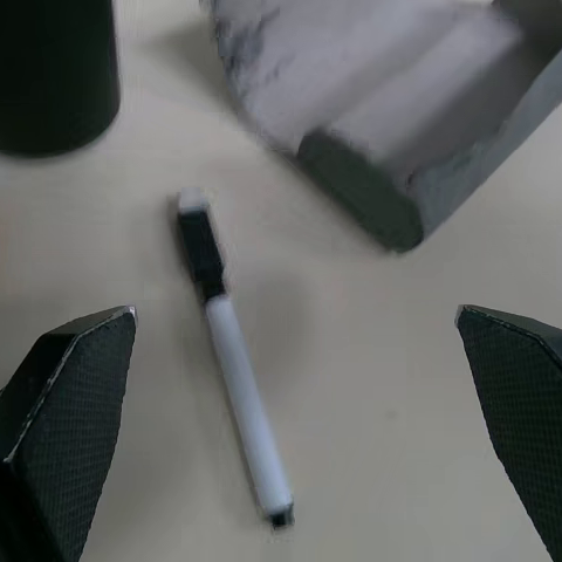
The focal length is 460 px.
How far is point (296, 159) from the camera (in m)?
0.181
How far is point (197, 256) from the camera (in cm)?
14.9
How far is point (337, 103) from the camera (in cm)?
19.3
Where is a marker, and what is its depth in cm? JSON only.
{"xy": [200, 246], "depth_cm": 15.0}
